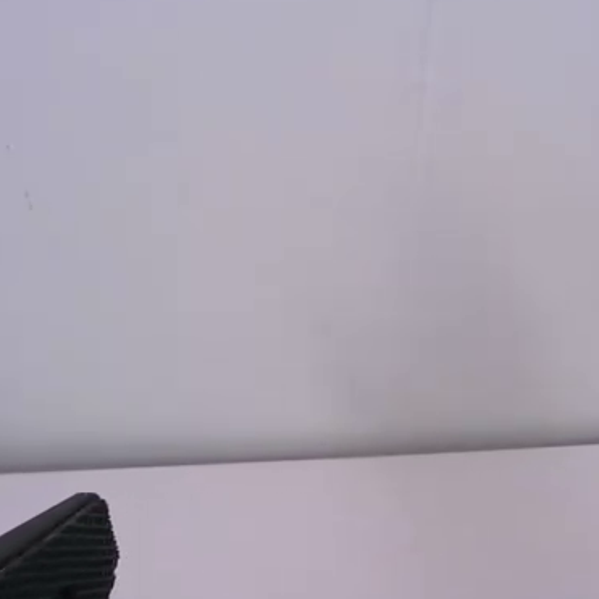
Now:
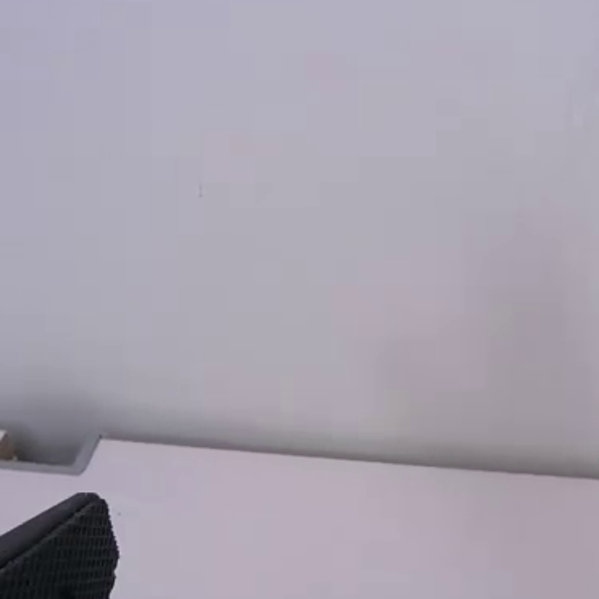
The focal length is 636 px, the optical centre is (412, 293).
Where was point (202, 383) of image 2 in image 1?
[71, 403]
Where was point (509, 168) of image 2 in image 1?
[351, 148]
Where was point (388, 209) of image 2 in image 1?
[234, 201]
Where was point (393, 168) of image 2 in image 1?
[231, 158]
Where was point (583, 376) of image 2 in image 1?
[463, 351]
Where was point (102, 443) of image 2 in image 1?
out of view
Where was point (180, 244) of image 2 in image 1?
[16, 259]
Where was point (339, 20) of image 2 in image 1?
[145, 6]
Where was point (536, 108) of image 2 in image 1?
[368, 85]
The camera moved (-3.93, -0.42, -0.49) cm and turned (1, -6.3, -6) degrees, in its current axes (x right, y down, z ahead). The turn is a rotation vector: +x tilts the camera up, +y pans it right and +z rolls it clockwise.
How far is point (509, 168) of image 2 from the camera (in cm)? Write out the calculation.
Match in image 1: (351, 148)
Lens distortion: small
With the camera's turn undone = (351, 148) rotated by (-1, 6.3, 6) degrees = (436, 158)
Shift in x = 436 − 509 = -73 px
Pixels from centre = 436 − 412 = 24 px
Depth = (focal length × move right − pixels from centre × move ahead) ÷ shift = (636 × (-3.93) − 24 × (-0.49)) ÷ (-73) = (-2499.48 − (-11.76)) ÷ (-73) = -2487.72 ÷ (-73) = 34.1 cm
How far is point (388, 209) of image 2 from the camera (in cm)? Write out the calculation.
Match in image 1: (234, 201)
Lens distortion: small
With the camera's turn undone = (234, 201) rotated by (-1, 6.3, 6) degrees = (317, 200)
Shift in x = 317 − 388 = -71 px
Pixels from centre = 317 − 412 = -95 px
Depth = (focal length × move right − pixels from centre × move ahead) ÷ shift = (636 × (-3.93) − (-95) × (-0.49)) ÷ (-71) = (-2499.48 − 46.55) ÷ (-71) = -2546.03 ÷ (-71) = 35.9 cm
